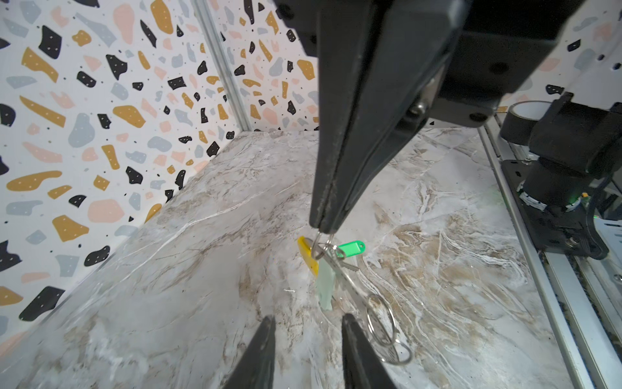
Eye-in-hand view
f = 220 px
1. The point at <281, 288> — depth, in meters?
0.332 m
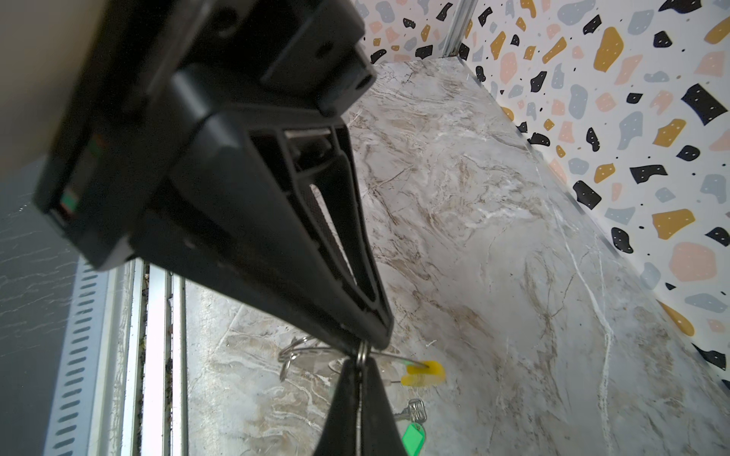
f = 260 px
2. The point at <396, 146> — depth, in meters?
0.535 m
